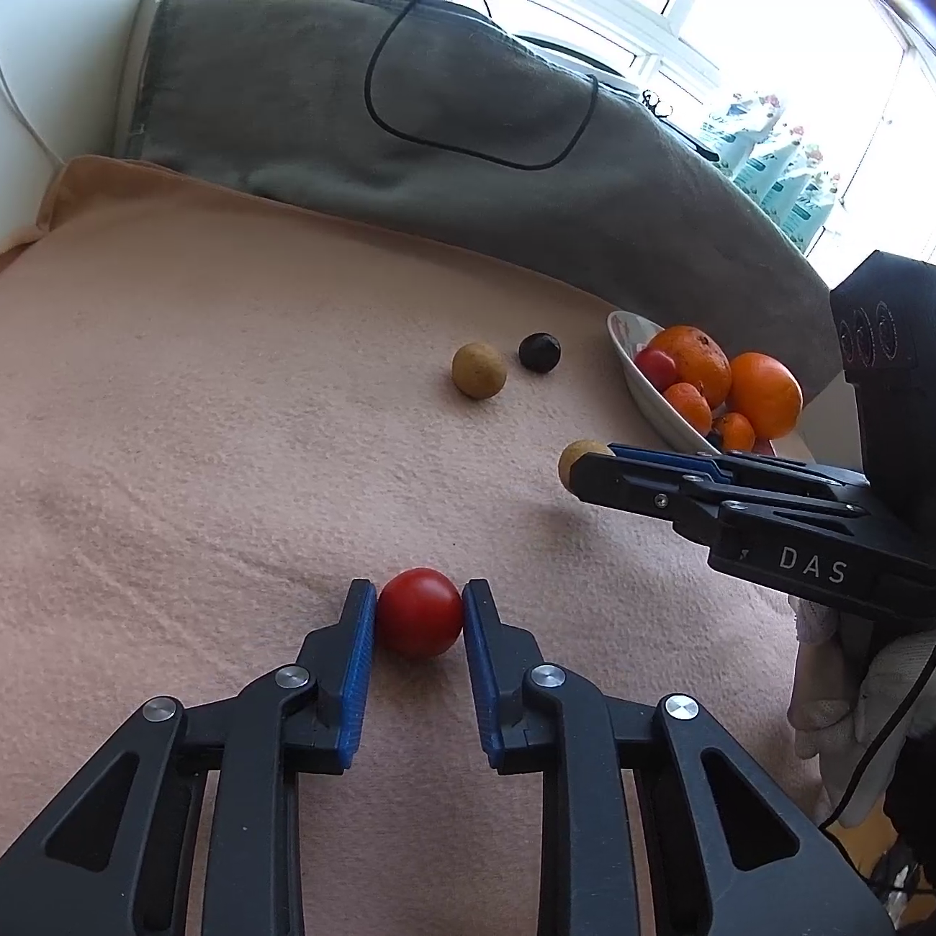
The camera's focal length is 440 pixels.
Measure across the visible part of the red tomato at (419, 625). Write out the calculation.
Real size ≈ 2.6 cm
Edges: (419, 567), (419, 659)
Apparent size = 659 − 567 = 92 px
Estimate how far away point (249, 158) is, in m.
0.26
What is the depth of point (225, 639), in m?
0.10
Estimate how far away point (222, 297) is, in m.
0.20
